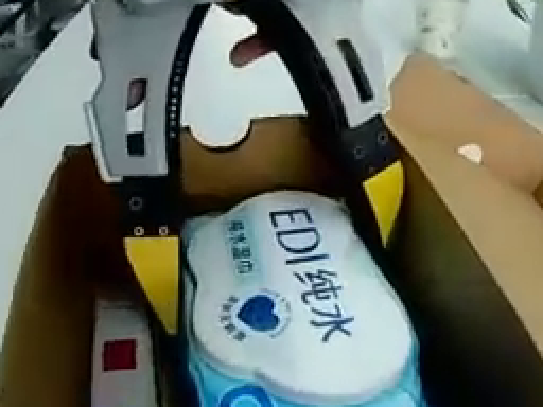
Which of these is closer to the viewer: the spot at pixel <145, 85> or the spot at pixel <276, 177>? the spot at pixel <145, 85>
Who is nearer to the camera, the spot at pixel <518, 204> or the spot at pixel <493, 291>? the spot at pixel <493, 291>
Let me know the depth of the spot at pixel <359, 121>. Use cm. approx. 17.2 cm
